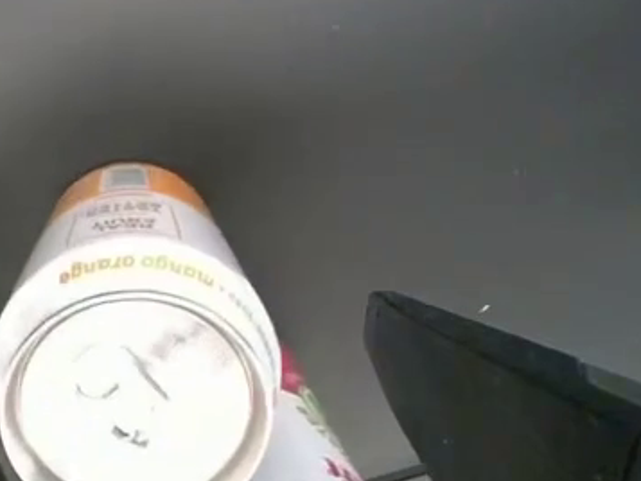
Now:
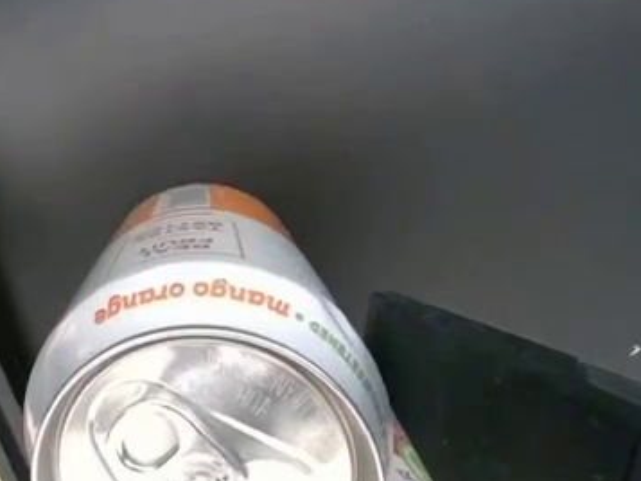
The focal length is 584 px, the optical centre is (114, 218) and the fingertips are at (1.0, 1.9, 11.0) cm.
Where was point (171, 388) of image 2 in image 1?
[119, 338]
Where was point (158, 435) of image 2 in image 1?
[105, 374]
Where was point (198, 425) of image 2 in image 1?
[136, 367]
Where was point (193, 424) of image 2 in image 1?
[133, 366]
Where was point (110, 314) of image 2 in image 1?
[73, 277]
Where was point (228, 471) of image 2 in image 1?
[156, 403]
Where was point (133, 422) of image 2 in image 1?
[86, 363]
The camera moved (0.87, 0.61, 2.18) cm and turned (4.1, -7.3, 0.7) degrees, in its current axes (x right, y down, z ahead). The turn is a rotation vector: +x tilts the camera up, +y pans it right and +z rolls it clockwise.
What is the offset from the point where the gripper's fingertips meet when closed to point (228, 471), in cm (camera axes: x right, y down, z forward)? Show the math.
In image 1: (156, 403)
Lens distortion: small
With the camera's turn undone = (156, 403) rotated by (-4.1, 7.3, -0.7) degrees = (237, 453)
Disparity in y = 453 − 471 = -18 px
Pixels from centre = 453 − 218 = 235 px
Depth = (focal length × move down − pixels from centre × move ahead) ÷ disparity = (584 × 0.61 − 235 × 2.18) ÷ (-18) = (356.24 − 512.3) ÷ (-18) = -156.06 ÷ (-18) = 8.7 cm
Right of the camera = (x − centre x) × depth ÷ focal length = (228 − 114) × 8.7 ÷ 584 = 1.7 cm
Down from the camera = (y − centre y) × depth ÷ focal length = (471 − 218) × 8.7 ÷ 584 = 3.8 cm
Offset = (right, down, depth) − fingertips = (1.7, 3.8, 8.7) − (1.0, 1.9, 11.0) = (0.7, 1.9, -2.3) cm
Between the fingers? maybe
